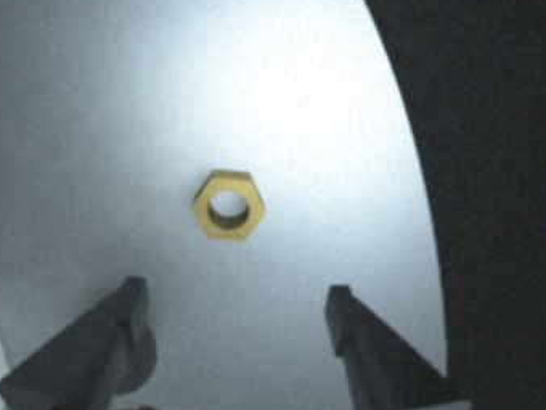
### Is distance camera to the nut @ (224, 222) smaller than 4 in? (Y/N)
N

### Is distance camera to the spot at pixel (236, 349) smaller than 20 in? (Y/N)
Y

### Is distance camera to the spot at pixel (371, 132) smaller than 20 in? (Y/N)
Y

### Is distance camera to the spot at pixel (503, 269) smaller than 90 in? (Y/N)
Y

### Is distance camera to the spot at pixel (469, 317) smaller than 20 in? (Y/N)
N

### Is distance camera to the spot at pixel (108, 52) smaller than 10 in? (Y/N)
Y

